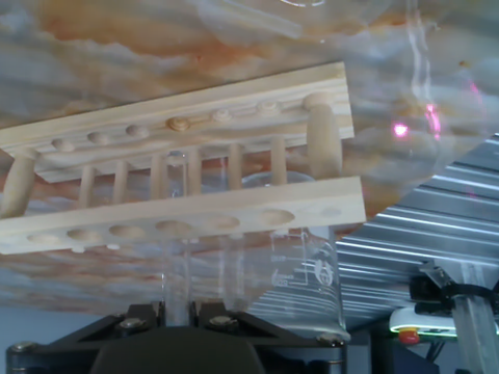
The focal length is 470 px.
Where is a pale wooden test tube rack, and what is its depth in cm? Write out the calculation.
Location: (271, 113)
Edges: (4, 191), (340, 143)
Apparent size = sqrt((340 - 4)^2 + (191 - 143)^2) = 339 px
Real size ≈ 21.7 cm
Distance from the camera = focal length * real size / apparent size = 470 * 21.7 / 339 = 30.1 cm
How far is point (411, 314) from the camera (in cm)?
72.6
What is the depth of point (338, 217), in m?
0.239
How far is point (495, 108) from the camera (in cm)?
29.0
